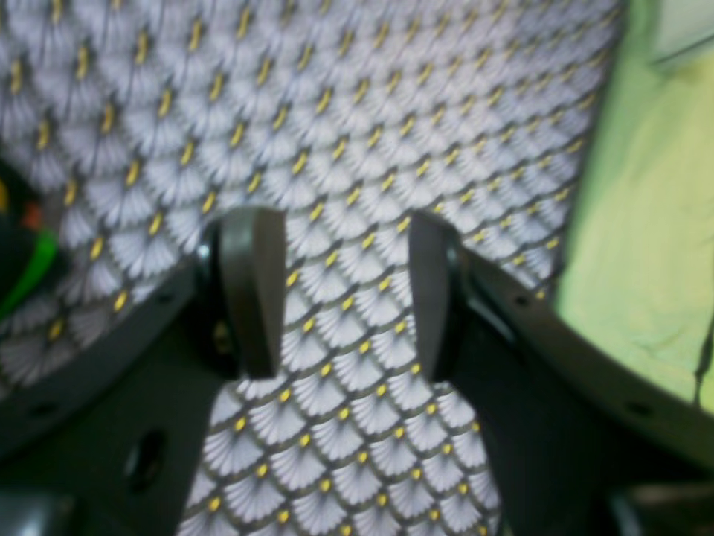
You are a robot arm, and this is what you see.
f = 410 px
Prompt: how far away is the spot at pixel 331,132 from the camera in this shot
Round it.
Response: 10 inches.

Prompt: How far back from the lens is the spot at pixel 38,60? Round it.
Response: 7 inches.

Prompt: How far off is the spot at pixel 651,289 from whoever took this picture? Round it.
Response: 14 inches.

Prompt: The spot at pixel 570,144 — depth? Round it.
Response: 13 inches.

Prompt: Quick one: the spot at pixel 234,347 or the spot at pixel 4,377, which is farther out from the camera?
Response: The spot at pixel 4,377.

